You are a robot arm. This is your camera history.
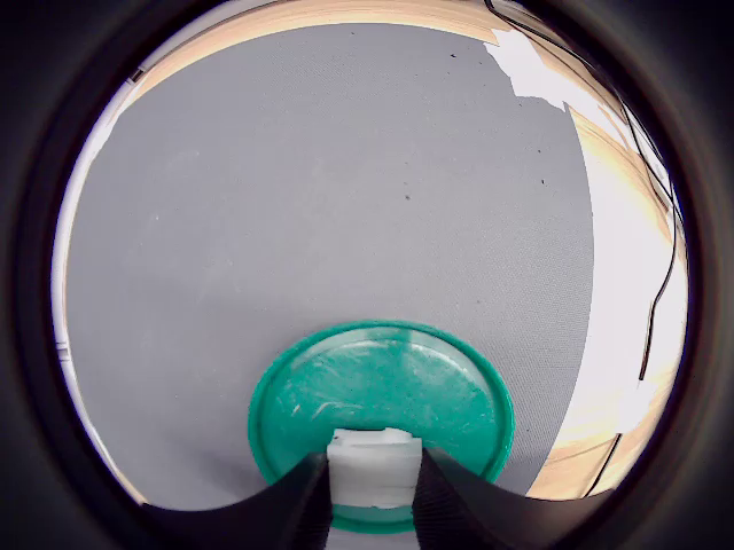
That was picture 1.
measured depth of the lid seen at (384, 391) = 8.7 centimetres
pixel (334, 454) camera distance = 6.9 centimetres
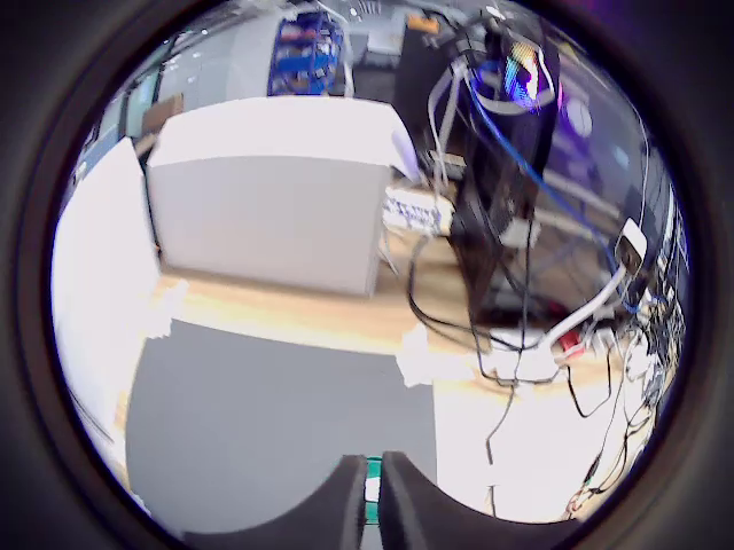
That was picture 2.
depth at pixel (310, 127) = 30.8 centimetres
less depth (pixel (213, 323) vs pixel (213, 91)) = pixel (213, 323)
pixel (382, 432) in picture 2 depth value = 30.6 centimetres
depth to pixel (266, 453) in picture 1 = 8.9 centimetres
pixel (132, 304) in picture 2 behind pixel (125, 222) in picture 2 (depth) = 4.3 centimetres
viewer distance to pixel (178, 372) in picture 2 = 30.9 centimetres
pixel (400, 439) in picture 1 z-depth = 8.2 centimetres
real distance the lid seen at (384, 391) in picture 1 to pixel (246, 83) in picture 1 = 13.5 centimetres
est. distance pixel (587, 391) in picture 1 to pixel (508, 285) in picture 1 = 5.9 centimetres
